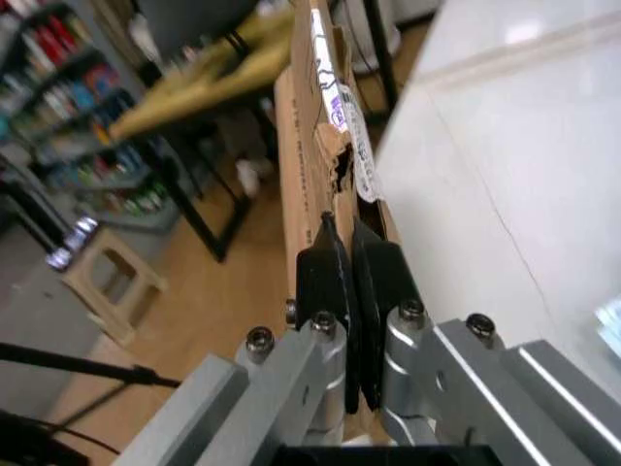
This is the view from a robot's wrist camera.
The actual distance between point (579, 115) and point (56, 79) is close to 2875 mm.
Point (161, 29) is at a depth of 1092 mm.
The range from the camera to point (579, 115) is 259 mm.
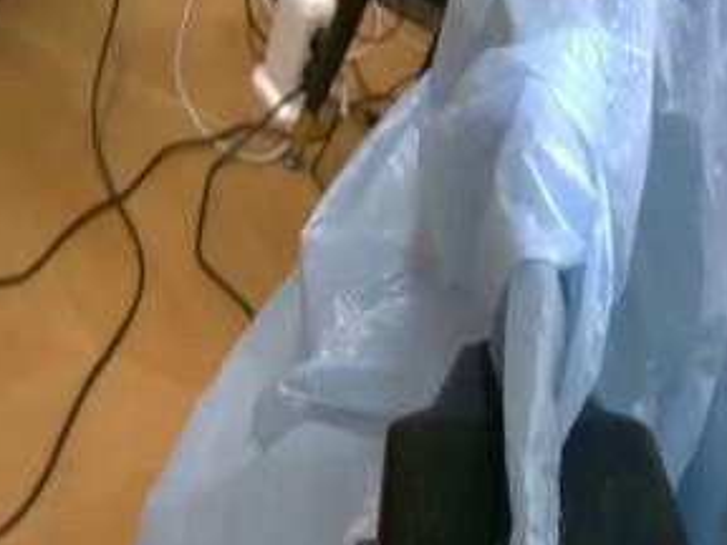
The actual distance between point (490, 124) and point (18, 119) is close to 1189 mm.
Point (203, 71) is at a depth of 1374 mm.
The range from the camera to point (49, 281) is 1075 mm.
